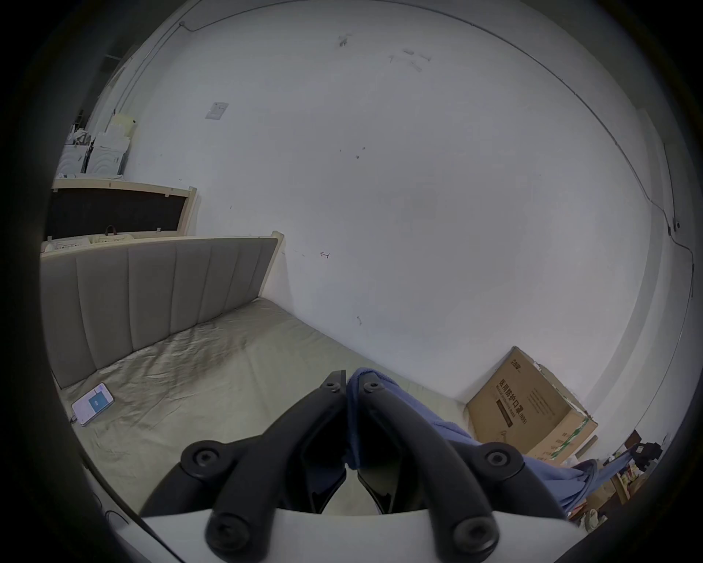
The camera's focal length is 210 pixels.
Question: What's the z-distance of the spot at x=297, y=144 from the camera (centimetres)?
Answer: 97.6

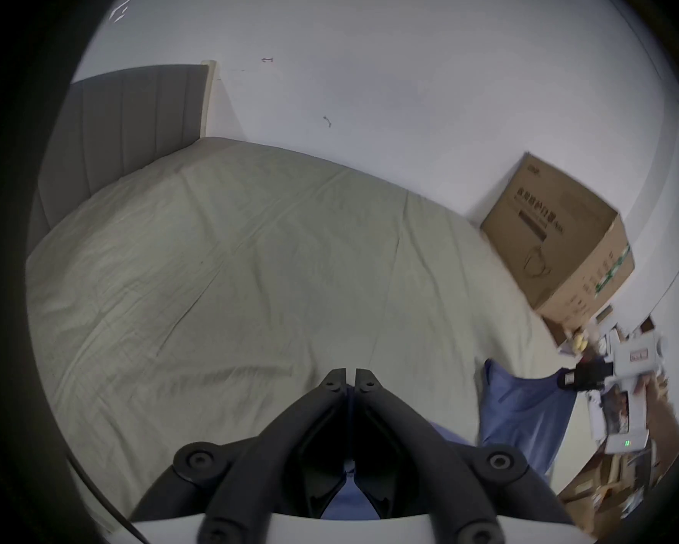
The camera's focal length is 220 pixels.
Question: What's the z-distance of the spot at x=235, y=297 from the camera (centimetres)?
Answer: 28.4

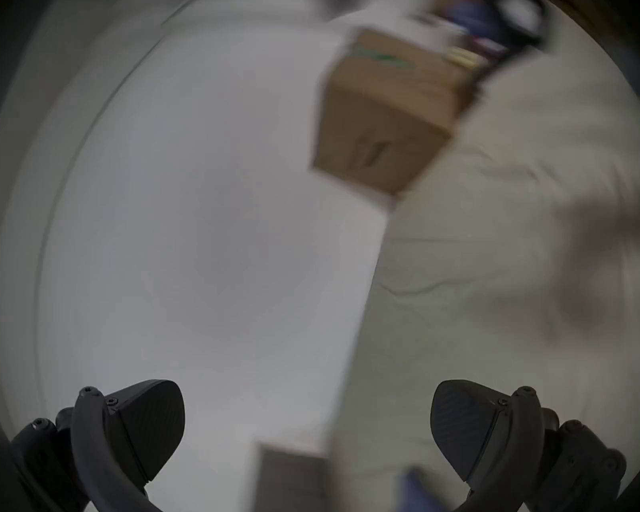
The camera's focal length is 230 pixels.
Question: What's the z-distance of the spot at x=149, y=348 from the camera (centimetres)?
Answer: 95.8

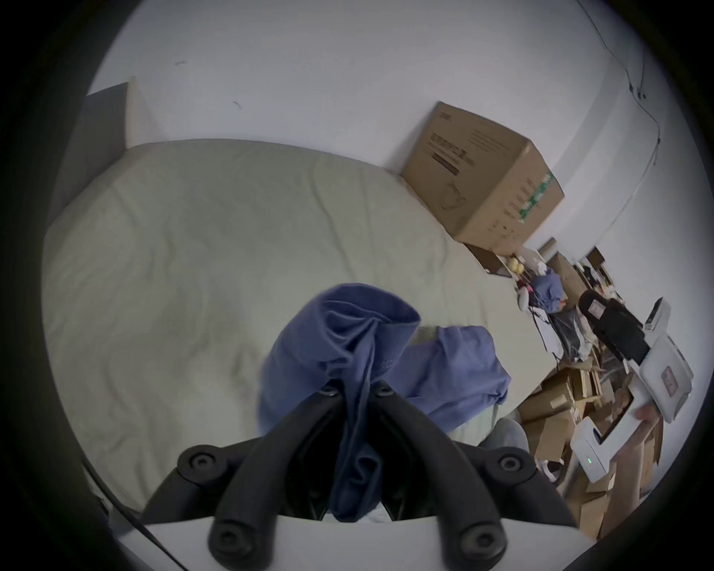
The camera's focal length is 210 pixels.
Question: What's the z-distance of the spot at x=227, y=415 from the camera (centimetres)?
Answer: 18.5

